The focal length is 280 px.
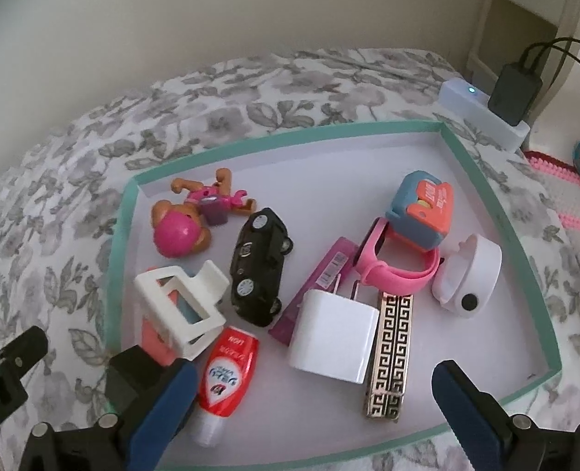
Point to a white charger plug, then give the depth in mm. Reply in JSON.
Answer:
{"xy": [335, 336], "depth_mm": 136}

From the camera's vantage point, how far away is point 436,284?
167mm

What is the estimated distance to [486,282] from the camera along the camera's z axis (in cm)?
12.8

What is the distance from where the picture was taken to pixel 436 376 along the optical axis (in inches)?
3.40

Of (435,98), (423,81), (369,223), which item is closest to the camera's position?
(369,223)

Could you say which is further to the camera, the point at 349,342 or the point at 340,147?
the point at 340,147

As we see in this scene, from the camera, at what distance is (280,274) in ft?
0.615

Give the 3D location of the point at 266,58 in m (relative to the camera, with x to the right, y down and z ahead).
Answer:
(-0.042, -0.288, 0.393)

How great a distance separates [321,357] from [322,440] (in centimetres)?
6.0

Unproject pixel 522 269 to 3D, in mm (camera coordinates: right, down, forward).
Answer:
(166, 17, 152)

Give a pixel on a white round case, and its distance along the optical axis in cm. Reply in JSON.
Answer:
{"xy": [469, 276], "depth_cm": 13.1}

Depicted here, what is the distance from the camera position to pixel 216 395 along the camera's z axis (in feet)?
0.452

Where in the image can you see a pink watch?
(395, 262)

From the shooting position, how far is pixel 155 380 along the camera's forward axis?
0.425 feet

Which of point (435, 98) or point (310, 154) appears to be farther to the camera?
point (435, 98)

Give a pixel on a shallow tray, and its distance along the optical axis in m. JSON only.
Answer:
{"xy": [510, 230], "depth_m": 0.163}

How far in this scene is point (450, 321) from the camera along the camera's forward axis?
6.34 inches

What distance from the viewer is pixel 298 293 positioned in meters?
0.174

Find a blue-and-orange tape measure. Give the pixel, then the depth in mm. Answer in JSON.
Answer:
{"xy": [423, 212], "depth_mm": 159}

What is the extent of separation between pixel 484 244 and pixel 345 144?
150 millimetres

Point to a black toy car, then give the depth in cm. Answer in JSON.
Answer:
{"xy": [259, 267], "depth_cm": 16.7}

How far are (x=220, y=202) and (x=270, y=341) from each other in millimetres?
104
